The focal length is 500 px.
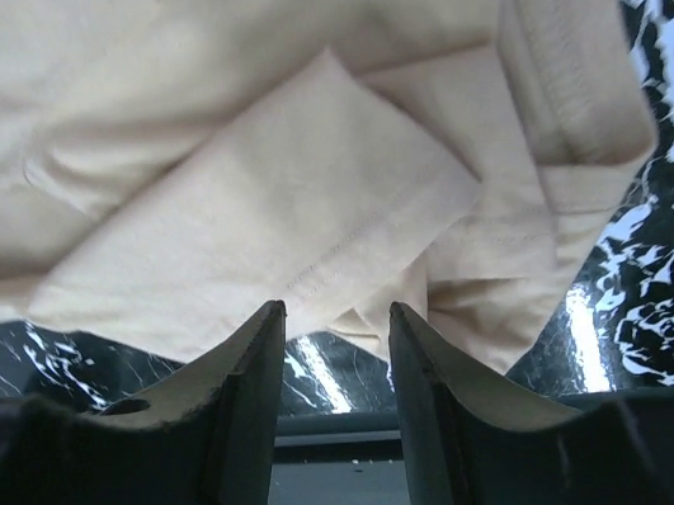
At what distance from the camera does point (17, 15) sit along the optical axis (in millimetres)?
174

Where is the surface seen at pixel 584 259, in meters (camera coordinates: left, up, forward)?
(-0.088, -0.002, 0.176)

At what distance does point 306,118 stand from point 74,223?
14.3cm

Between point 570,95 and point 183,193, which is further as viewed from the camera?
point 183,193

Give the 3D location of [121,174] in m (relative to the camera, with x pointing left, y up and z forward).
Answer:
(0.088, 0.032, 0.201)

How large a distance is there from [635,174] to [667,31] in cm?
4.1

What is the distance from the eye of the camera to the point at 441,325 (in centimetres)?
20.5

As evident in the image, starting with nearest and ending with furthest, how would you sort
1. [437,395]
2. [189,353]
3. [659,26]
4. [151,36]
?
[437,395]
[659,26]
[151,36]
[189,353]

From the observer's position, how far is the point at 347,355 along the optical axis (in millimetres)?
248

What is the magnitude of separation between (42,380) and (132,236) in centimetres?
19.9

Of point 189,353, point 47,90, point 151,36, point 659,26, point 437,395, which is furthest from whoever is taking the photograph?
point 189,353

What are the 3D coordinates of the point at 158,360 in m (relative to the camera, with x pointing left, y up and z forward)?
(0.104, -0.063, 0.290)

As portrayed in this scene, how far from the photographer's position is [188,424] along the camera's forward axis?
0.206 ft

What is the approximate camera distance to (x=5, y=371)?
1.111 feet

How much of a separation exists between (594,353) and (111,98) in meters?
0.223

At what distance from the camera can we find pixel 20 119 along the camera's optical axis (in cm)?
20.3

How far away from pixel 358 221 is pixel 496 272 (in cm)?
5.6

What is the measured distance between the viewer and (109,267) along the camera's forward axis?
0.216m

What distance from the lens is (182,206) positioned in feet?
0.607

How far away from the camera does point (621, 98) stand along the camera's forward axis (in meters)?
0.151

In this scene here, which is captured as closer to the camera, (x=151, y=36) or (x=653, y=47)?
(x=653, y=47)

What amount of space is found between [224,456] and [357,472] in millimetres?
255

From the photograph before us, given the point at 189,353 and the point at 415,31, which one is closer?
the point at 415,31
